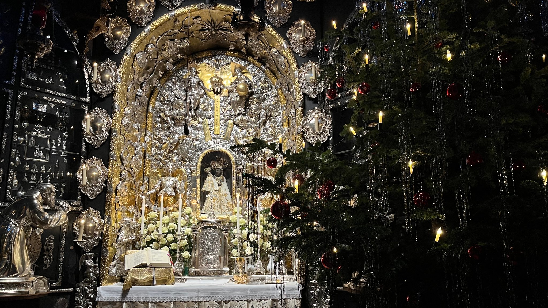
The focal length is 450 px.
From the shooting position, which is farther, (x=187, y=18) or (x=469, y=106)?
(x=187, y=18)

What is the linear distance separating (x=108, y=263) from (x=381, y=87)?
462 cm

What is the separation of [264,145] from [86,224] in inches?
137

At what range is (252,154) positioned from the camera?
6.93 meters

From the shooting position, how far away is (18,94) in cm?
600

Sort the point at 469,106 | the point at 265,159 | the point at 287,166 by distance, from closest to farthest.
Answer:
the point at 469,106 → the point at 287,166 → the point at 265,159

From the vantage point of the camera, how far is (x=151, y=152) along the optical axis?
7.71 metres

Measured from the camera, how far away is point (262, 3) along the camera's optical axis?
7613 millimetres

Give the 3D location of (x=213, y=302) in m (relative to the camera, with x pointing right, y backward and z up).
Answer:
(-0.79, -5.92, -1.94)

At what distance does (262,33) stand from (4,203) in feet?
14.9

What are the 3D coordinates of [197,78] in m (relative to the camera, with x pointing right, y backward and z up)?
(-1.38, -8.12, 1.37)

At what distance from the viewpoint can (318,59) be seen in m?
7.40

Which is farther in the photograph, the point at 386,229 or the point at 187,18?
the point at 187,18

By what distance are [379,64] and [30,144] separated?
466 cm

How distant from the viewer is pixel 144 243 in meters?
6.77

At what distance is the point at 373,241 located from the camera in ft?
11.5

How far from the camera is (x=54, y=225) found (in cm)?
545

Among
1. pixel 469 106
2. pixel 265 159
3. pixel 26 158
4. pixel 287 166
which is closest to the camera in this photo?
pixel 469 106

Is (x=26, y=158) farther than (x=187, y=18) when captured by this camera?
No

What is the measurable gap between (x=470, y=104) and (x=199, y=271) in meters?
4.80

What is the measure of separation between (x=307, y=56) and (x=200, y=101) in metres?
2.07

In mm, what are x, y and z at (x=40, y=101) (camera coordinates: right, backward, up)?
(-3223, -6242, 732)

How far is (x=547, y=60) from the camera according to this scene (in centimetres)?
420
